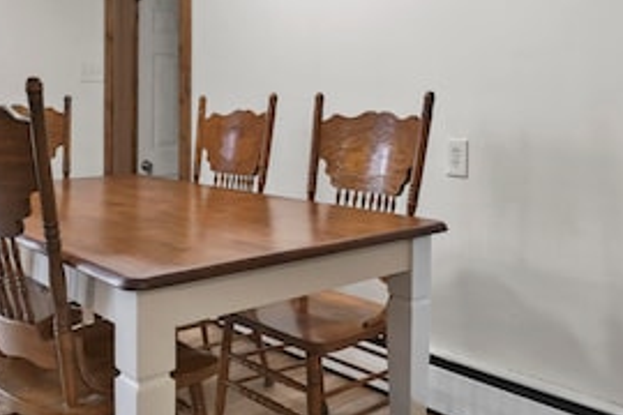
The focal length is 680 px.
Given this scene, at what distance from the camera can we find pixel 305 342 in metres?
1.79

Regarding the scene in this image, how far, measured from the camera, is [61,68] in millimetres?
3958

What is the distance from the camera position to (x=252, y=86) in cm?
314

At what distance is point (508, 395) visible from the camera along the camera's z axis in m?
2.31

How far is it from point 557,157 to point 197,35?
1.98 m

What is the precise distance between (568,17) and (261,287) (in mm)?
1301

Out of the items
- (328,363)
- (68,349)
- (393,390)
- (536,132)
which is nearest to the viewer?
(68,349)

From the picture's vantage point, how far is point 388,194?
2072 millimetres

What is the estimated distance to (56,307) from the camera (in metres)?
1.28

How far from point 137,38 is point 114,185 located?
6.65ft

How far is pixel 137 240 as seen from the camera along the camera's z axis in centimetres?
149

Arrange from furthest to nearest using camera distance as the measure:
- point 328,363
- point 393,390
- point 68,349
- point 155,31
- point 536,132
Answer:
point 155,31, point 328,363, point 536,132, point 393,390, point 68,349

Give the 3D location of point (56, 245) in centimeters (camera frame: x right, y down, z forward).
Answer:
(-47, 7, 122)

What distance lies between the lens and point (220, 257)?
1.35 metres

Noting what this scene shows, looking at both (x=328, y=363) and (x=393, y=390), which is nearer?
(x=393, y=390)

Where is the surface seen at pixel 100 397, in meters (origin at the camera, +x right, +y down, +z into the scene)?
(-0.44, 0.38, 1.42)

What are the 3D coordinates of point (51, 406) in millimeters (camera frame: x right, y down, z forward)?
(-521, 388, 1373)

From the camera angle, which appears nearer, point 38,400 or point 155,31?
point 38,400

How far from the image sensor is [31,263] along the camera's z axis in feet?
5.12

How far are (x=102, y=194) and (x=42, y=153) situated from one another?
1.07 m

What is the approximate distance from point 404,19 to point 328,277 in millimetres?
1286

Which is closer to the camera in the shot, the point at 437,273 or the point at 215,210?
the point at 215,210

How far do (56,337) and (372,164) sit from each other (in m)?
1.12
